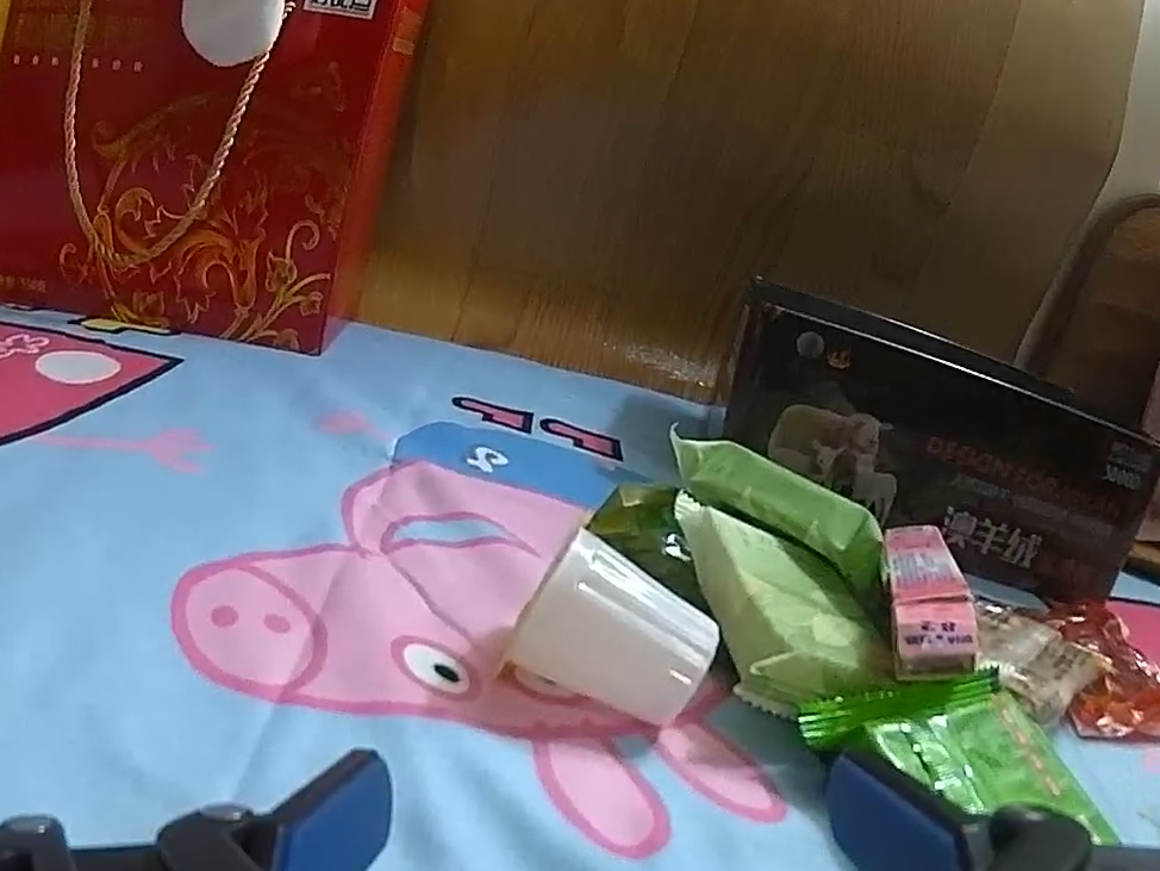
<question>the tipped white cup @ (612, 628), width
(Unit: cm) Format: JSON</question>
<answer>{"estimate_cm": 4.5}</answer>
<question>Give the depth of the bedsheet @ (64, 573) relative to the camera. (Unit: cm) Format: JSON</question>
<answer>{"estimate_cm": 20.0}</answer>
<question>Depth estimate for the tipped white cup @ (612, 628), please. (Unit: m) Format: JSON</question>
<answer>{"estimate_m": 0.204}</answer>
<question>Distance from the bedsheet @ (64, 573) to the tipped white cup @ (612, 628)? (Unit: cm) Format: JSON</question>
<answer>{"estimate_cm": 14.5}</answer>
